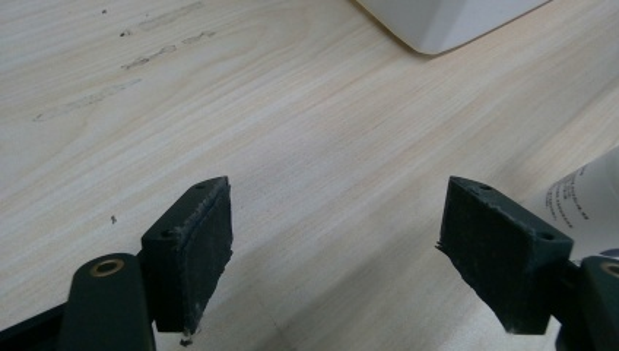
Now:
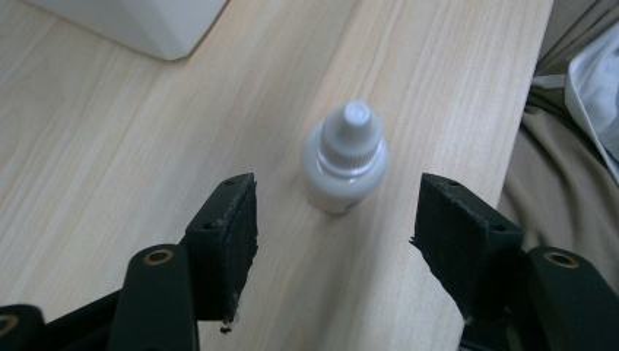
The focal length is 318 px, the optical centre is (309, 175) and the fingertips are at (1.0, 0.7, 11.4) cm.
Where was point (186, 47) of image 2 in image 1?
[443, 46]
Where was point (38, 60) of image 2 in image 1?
[300, 4]
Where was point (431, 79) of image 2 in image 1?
out of view
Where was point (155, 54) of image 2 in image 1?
[407, 41]
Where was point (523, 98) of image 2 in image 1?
out of view
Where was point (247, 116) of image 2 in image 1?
[469, 128]
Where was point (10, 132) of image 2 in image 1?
[250, 38]
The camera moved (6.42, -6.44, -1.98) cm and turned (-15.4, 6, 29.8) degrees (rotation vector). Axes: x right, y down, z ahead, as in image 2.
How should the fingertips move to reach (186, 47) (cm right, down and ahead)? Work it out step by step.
Same point in image 1: (443, 46)
Lens distortion: small
Corrected for the turn = (443, 46) rotated by (15.4, -6, -29.8) degrees = (311, -113)
Shift in y = -113 - 47 = -160 px
Pixels from centre = -113 - 175 = -288 px
Depth = (focal length * move down - pixels from centre * move ahead) / shift = (318 * (-6.44) - (-288) * (-1.98)) / (-160) = (-2047.92 - 570.24) / (-160) = -2618.16 / (-160) = 16.4 cm
Right of the camera = (x - centre x) * depth / focal length = (186 - 309) * 16.4 / 318 = -6.3 cm
Down from the camera = (y - centre y) * depth / focal length = (47 - 175) * 16.4 / 318 = -6.6 cm
From the fingertips = (right, down, depth) - fingertips = (-6.3, -6.6, 16.4) - (1.0, 0.7, 11.4) = (-7.3, -7.3, 5.0) cm
Would the fingertips close on that exact spot? no
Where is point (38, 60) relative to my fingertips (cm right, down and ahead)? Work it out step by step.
Same point in image 1: (300, 4)
Lens distortion: small
Corrected for the turn = (300, 4) rotated by (15.4, -6, -29.8) degrees = (133, -85)
Shift in y = -85 - 60 = -145 px
Pixels from centre = -85 - 175 = -260 px
Depth = (focal length * move down - pixels from centre * move ahead) / shift = (318 * (-6.44) - (-260) * (-1.98)) / (-145) = (-2047.92 - 514.8) / (-145) = -2562.72 / (-145) = 17.7 cm
Right of the camera ≈ -15.3 cm
Down from the camera ≈ -6.5 cm
From the fingertips = (right, down, depth) - fingertips = (-15.3, -6.5, 17.7) - (1.0, 0.7, 11.4) = (-16.3, -7.2, 6.3) cm
Would the fingertips close on that exact spot? no
